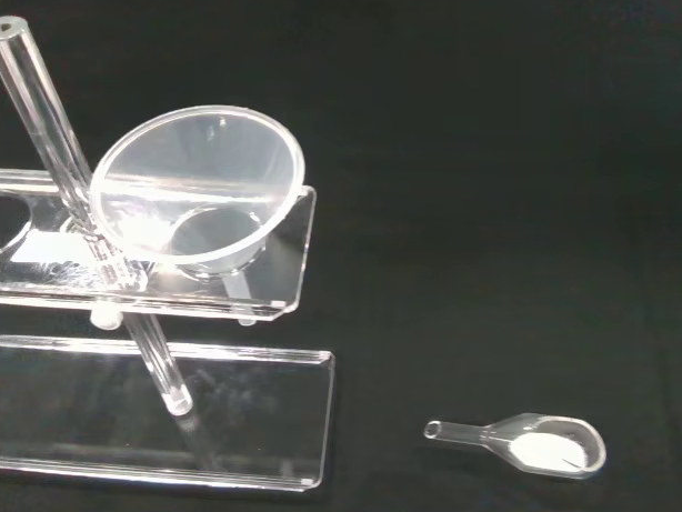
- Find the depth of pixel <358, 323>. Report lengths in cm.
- 49.4 centimeters.
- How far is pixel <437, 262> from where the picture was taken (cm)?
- 52.8 centimeters.
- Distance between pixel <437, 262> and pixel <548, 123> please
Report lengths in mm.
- 199 millimeters.
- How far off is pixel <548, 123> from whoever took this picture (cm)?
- 62.9 centimeters.
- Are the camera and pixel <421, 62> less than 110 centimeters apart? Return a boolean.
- True
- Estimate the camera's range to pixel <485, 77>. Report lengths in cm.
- 67.9 centimeters.
